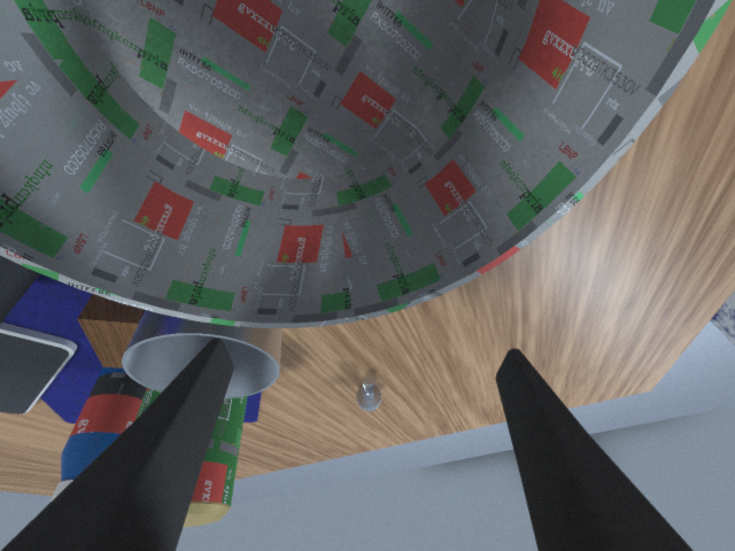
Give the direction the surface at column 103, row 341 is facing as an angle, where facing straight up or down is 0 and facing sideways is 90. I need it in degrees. 0
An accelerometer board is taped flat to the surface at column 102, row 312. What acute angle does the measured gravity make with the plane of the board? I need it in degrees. 0
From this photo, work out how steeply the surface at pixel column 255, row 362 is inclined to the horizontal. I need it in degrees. 88
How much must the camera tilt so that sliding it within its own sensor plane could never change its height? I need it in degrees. 48
